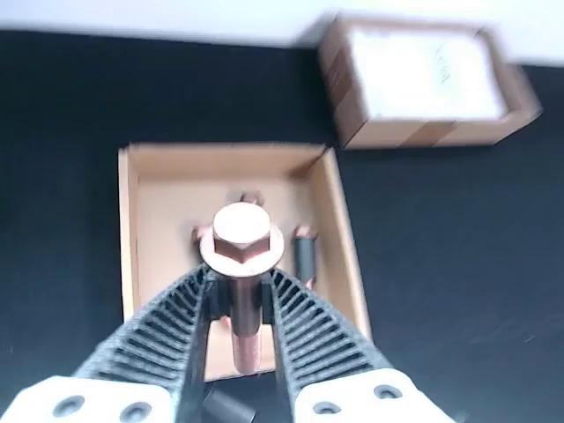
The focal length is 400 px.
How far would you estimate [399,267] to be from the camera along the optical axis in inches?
12.82

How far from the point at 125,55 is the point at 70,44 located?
0.134 ft

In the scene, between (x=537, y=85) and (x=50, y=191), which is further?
(x=537, y=85)

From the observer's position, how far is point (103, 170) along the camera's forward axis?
289 millimetres

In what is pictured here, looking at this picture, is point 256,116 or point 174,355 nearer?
point 174,355

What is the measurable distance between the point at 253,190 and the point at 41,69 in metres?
0.18

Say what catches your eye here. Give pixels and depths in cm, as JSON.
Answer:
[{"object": "copper bolt", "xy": [239, 241], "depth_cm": 9.4}]

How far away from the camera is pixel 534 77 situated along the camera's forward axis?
0.44 m

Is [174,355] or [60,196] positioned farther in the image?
[60,196]

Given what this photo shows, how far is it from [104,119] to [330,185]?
0.575 feet

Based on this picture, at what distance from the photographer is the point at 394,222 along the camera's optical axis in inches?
13.19

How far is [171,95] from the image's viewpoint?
319 millimetres

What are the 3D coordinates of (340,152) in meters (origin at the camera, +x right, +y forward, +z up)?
(0.057, 0.343, 0.046)

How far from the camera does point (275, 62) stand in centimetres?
35.4

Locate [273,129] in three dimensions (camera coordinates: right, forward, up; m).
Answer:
(0.000, 0.335, 0.064)

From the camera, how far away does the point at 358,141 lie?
34.3 cm

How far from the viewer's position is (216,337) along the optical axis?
0.27 metres

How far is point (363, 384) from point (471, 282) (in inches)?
12.16
